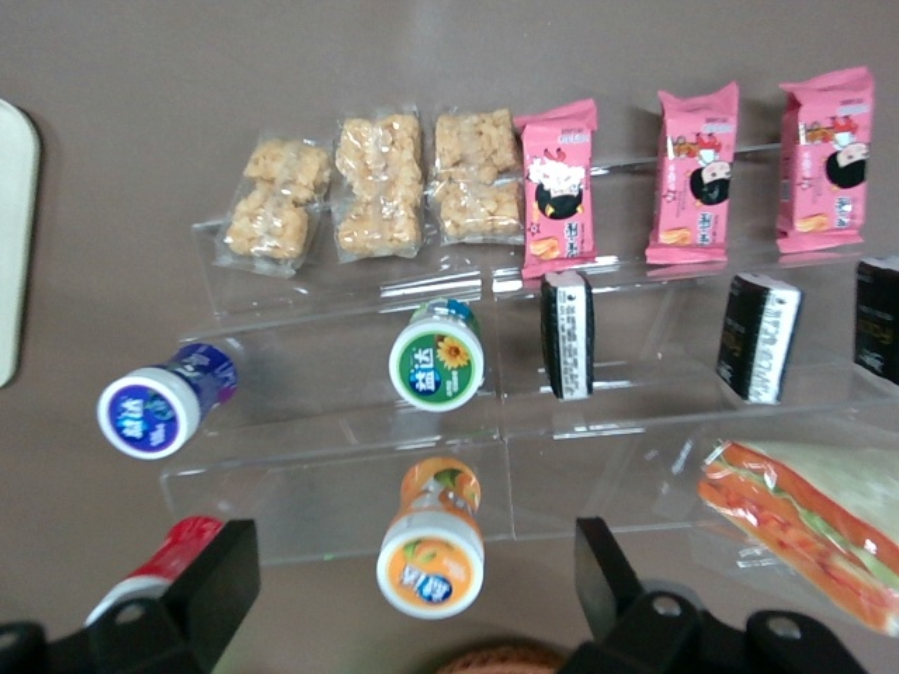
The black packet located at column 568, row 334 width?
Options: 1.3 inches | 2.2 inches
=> 1.3 inches
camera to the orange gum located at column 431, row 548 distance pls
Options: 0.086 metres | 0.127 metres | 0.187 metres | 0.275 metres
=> 0.275 metres
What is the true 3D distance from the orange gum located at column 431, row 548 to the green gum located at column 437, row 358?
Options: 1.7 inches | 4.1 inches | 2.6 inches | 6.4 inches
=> 4.1 inches
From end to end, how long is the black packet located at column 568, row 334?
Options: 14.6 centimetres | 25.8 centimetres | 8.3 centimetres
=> 8.3 centimetres
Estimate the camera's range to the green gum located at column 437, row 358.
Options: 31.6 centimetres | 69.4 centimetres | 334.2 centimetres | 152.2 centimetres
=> 31.6 centimetres
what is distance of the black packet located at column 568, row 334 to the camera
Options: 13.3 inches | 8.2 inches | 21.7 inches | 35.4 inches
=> 13.3 inches
